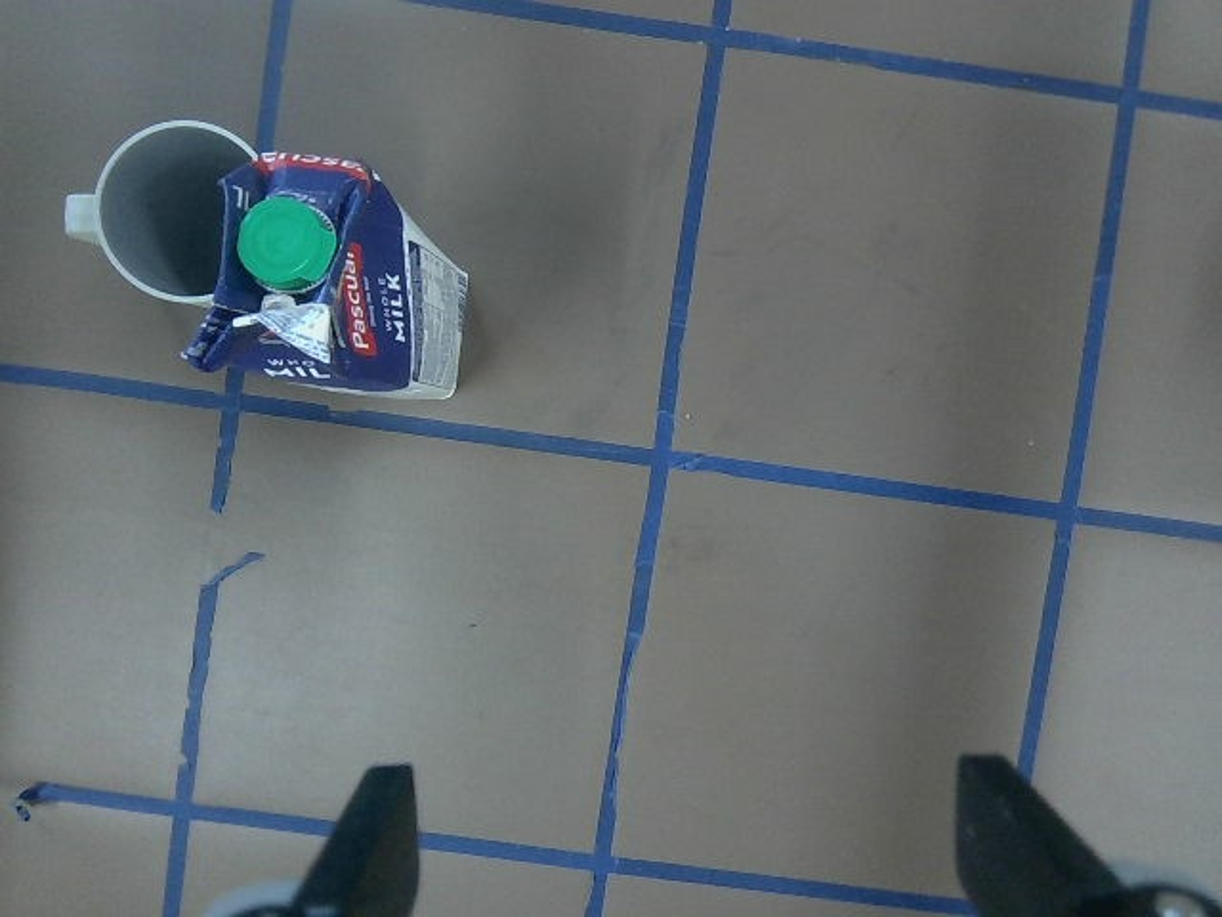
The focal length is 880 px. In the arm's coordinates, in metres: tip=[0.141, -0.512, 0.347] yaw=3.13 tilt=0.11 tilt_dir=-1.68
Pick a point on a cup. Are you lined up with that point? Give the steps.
Cup: at (155, 211)
Where the gripper would land: (633, 567)
Offset right in the image ≈ -0.238 m
Offset up in the image ≈ 0.191 m
Image right, in the arm's axes = (cos(yaw), sin(yaw)) = (cos(3.13), sin(3.13)) = (-1.000, 0.012)
Image up, in the arm's axes = (-sin(yaw), cos(yaw)) = (-0.012, -1.000)
Move = offset right × image right + offset up × image up = -0.238 × (-1.000, 0.012) + 0.191 × (-0.012, -1.000) = (0.236, -0.194) m
New position = tip + move = (0.141, -0.512) + (0.236, -0.194) = (0.377, -0.706) m
Length of the move = √(0.236² + (-0.194)²) = 0.306 m
Lined up (within 0.02 m)? 0.306 ≥ 0.02, so no
